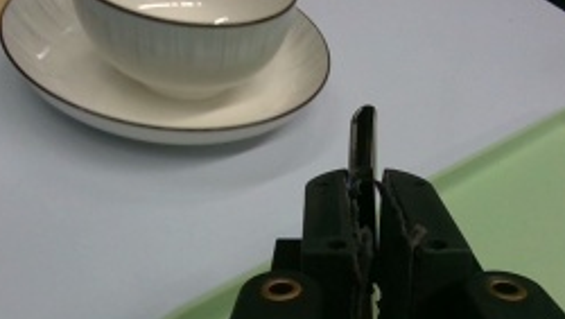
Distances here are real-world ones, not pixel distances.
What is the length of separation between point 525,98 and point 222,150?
0.845ft

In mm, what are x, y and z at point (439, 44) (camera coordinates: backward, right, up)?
(-425, 137, 100)

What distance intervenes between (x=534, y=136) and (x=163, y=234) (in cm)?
25.8

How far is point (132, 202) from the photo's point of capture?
0.236 meters

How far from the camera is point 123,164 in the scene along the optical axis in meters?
0.253

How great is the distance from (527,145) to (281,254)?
29.3 cm

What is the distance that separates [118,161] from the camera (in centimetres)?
25.4

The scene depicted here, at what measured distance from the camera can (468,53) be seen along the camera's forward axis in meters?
0.425

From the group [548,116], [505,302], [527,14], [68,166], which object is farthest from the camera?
[527,14]

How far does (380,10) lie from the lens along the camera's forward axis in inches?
17.74

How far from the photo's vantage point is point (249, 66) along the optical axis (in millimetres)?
258

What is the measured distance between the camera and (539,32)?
0.493 m

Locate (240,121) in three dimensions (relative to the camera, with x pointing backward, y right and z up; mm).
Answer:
(-279, -23, 21)

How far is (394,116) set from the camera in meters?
0.329

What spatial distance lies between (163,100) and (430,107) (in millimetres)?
184

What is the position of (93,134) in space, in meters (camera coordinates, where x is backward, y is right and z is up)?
(-0.265, -0.098, 0.012)

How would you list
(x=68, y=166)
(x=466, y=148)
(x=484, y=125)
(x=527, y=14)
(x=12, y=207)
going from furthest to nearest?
(x=527, y=14) → (x=484, y=125) → (x=466, y=148) → (x=68, y=166) → (x=12, y=207)

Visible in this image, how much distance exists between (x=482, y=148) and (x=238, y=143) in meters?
0.165

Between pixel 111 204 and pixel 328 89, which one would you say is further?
pixel 328 89

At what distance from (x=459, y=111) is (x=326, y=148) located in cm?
12.1

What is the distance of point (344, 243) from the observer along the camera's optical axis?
0.080 m

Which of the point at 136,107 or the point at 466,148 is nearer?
the point at 136,107

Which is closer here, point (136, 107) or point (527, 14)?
point (136, 107)
